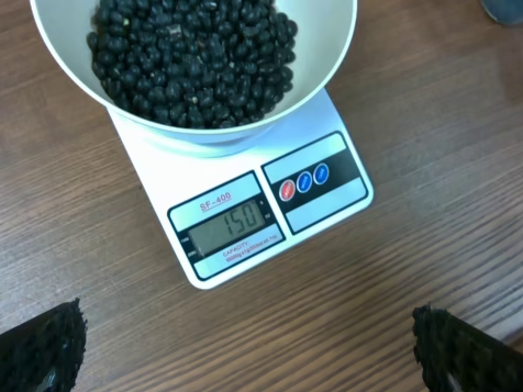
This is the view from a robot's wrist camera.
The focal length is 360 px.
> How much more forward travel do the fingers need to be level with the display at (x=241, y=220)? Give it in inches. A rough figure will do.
6
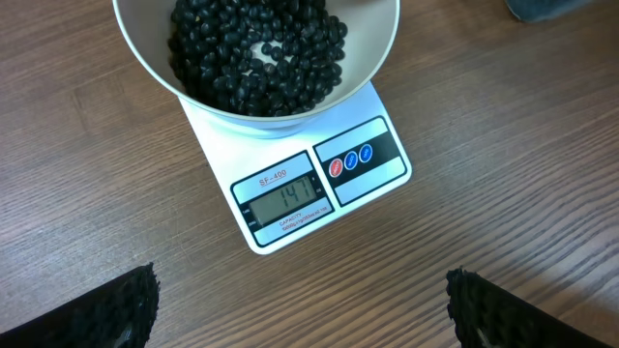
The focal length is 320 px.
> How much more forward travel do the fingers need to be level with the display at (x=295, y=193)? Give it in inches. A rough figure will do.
6
